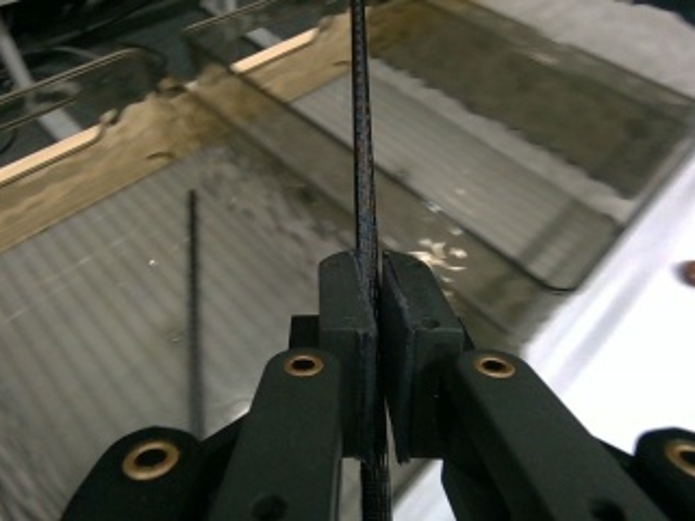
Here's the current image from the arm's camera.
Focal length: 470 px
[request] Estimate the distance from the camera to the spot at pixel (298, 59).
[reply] Estimated at 36.2 cm.
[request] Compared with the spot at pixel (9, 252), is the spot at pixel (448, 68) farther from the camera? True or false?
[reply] true
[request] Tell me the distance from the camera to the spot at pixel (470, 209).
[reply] Maybe 31.2 cm.
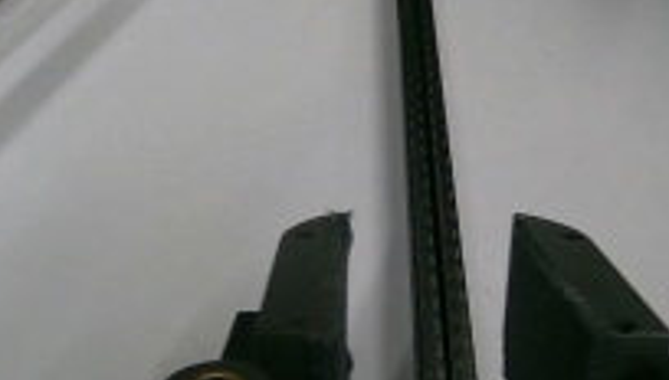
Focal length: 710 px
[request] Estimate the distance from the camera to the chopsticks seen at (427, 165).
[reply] Estimated at 16.7 cm.
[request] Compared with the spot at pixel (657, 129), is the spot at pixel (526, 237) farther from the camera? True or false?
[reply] false
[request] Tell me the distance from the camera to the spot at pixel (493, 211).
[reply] Maybe 16.8 cm.
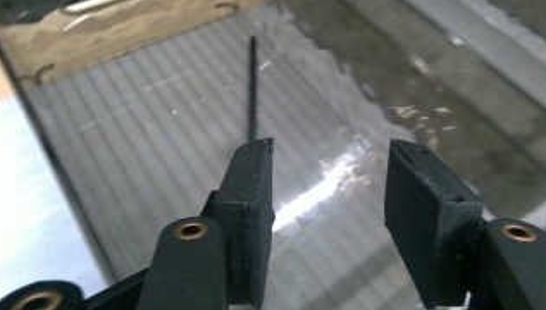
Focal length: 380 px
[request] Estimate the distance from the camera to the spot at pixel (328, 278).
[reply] Estimated at 19.3 cm.
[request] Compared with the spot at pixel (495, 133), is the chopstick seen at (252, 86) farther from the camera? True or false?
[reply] true
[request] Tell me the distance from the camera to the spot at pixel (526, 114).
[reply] Maybe 16.7 cm.
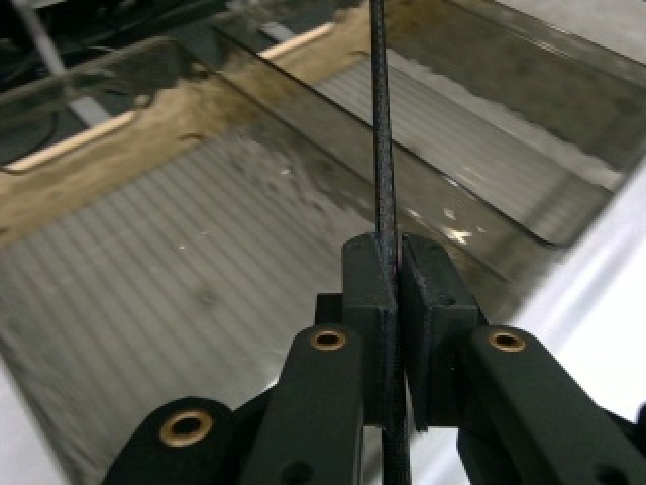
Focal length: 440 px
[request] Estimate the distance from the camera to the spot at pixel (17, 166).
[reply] Estimated at 27.0 cm.
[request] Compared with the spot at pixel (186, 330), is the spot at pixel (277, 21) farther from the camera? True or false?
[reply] true
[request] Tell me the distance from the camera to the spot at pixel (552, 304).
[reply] Maybe 25.0 cm.
